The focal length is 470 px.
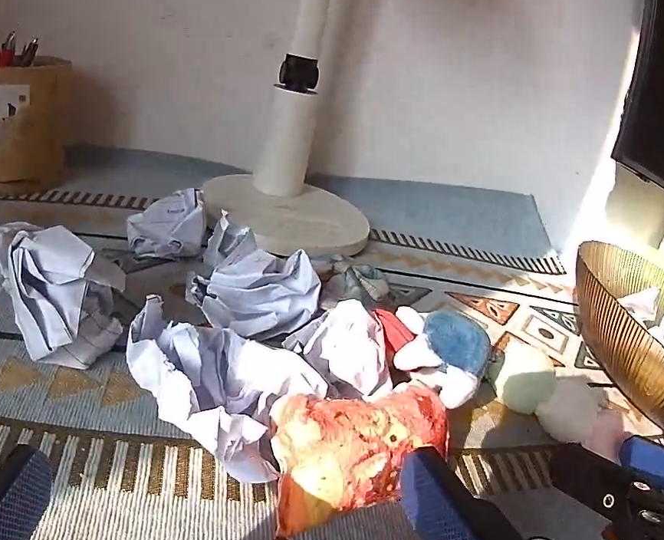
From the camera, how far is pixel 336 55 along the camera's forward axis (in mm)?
457

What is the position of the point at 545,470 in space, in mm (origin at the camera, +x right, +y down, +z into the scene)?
(126, 106, 230)

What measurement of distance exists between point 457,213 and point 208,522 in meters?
0.46

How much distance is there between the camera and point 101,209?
0.36 m

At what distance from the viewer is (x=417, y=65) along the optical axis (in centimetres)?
47.8

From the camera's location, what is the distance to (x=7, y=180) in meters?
0.34

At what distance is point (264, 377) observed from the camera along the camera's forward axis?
0.582ft

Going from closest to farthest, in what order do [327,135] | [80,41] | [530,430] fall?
[530,430] → [80,41] → [327,135]

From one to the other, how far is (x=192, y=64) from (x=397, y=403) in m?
0.39

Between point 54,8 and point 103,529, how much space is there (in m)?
0.47

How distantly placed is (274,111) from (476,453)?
31.7 cm

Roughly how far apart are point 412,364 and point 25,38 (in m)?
0.47

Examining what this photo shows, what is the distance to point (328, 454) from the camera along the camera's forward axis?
0.520 feet

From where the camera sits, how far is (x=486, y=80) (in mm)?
499

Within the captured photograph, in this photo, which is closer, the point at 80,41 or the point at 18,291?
the point at 18,291

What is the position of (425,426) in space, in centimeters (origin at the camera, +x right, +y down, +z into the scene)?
(4.0, 6.2, 18.3)

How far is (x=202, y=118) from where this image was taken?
0.46 m

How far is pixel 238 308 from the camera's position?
233mm

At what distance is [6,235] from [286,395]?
0.558 ft

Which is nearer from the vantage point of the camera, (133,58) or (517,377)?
(517,377)

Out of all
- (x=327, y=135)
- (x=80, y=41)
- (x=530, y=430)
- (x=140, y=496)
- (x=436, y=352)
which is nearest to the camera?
(x=140, y=496)

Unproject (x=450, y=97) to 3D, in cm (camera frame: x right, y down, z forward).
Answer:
(14.1, -19.4, 50.2)

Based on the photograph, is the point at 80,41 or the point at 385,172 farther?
the point at 385,172
